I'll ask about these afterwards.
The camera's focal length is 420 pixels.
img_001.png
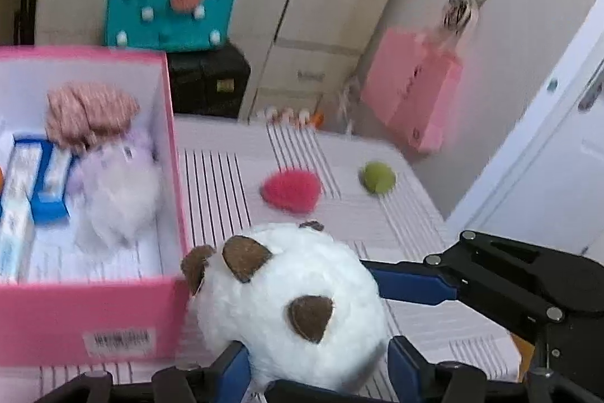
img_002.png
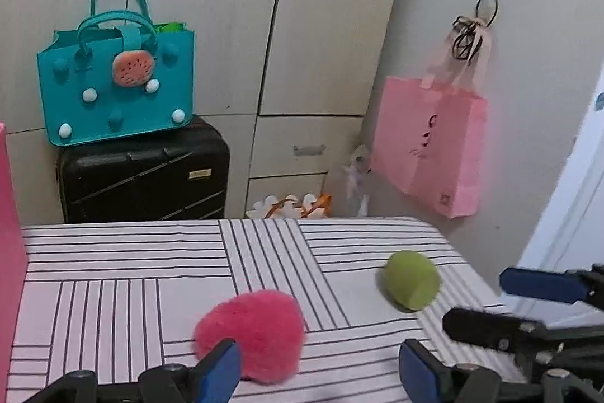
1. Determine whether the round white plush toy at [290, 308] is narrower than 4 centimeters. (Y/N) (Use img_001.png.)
N.
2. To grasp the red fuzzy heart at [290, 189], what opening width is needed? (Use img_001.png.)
Just about 6.3 centimeters.
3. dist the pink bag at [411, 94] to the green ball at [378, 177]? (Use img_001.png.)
roughly 66.2 centimeters
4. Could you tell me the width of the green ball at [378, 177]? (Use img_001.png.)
I'd put it at 4.8 centimeters.
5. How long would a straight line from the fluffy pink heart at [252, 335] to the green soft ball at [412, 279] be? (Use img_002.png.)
Just about 13.2 centimeters.
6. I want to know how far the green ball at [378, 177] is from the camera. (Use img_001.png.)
The depth is 52.4 centimeters.
